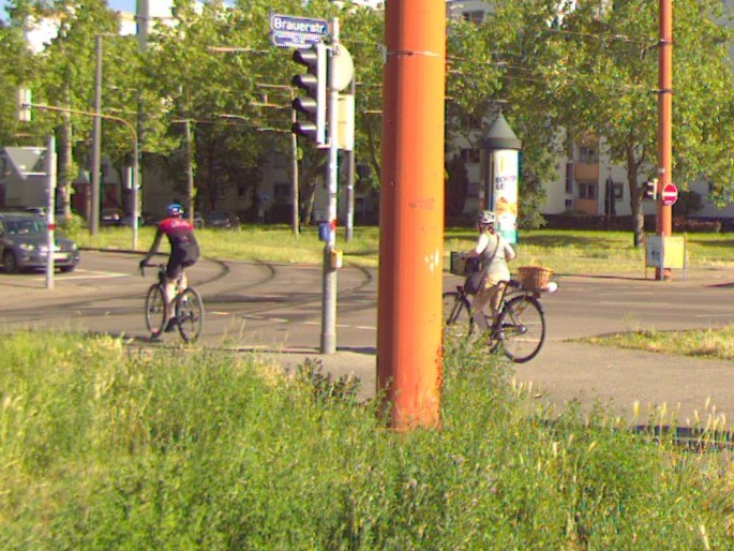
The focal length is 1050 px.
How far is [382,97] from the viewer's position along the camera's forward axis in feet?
23.6

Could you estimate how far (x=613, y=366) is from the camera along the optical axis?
10.7m

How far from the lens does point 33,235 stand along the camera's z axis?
104ft

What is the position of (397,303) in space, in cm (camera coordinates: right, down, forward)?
(22, 19, 727)

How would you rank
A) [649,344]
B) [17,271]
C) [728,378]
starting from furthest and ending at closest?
[17,271], [649,344], [728,378]

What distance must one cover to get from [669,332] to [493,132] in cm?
2691

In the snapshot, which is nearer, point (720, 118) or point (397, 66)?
point (397, 66)

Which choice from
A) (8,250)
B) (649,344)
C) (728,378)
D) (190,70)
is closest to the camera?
(728,378)

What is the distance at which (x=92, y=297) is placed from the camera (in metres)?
21.4

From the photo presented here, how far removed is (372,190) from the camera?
724cm

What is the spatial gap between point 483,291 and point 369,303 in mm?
4972

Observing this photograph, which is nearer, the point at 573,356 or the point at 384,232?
the point at 384,232

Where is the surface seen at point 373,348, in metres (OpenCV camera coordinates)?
(0.07, 0.47, 7.30)

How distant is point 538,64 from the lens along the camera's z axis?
5821 centimetres

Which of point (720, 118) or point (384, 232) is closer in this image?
point (384, 232)

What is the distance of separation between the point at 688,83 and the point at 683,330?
40.2 meters

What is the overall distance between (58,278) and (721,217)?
53.2 metres

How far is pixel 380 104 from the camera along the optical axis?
23.7 feet

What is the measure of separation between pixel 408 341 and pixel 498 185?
3277 cm

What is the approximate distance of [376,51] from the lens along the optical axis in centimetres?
721

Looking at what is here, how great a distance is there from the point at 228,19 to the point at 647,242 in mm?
43595

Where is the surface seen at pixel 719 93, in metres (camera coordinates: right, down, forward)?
(17.82, -8.78, 51.00)

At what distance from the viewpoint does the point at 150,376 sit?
718cm
